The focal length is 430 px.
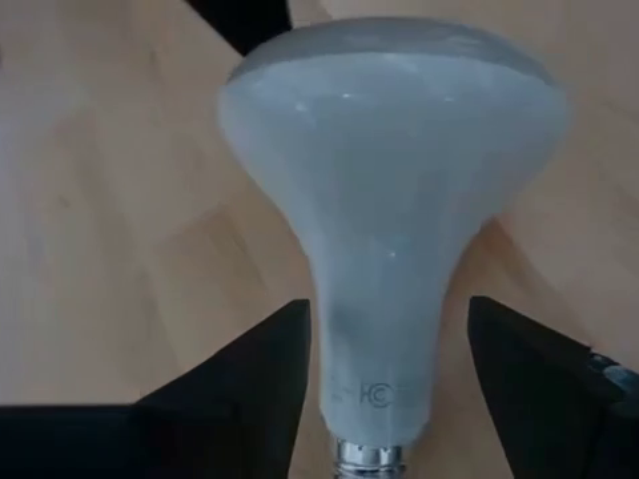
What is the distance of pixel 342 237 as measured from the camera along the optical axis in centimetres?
10.5

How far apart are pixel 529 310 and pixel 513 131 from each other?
0.073 meters

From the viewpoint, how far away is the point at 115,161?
0.233m

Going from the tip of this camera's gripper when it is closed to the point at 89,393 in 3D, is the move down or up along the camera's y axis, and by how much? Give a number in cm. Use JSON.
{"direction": "down", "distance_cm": 4.4}

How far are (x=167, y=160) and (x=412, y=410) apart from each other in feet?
0.559

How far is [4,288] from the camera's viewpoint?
0.224m

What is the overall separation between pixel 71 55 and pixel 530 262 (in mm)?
291

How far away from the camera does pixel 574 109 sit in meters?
0.162

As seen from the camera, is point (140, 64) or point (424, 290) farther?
point (140, 64)

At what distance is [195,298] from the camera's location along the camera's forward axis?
18.6 cm

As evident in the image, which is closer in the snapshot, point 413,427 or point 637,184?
point 413,427

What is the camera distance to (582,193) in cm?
15.0

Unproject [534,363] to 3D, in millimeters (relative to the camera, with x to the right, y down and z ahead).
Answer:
(38, 22, 73)

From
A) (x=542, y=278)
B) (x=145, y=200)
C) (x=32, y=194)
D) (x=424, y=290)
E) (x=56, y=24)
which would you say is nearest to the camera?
(x=424, y=290)

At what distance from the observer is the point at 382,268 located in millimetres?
104

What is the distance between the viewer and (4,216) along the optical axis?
0.243 m

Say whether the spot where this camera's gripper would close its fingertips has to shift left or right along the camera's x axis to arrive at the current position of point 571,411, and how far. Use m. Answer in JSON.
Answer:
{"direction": "right", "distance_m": 0.019}

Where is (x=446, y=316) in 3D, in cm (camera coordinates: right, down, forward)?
(4.5, 2.7, 15.0)

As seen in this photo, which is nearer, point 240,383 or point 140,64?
point 240,383

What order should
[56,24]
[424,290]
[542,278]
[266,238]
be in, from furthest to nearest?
[56,24] → [266,238] → [542,278] → [424,290]

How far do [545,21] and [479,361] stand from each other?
0.536 feet

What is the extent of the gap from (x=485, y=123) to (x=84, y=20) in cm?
29.5

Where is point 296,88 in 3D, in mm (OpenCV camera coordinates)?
(-5, -33, 96)

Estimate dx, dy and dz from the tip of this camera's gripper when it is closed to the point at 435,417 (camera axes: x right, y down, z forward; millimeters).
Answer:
(19, 39, 31)

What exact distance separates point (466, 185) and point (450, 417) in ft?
0.269

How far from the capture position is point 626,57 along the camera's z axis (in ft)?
0.536

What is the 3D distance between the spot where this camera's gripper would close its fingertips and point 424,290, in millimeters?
10
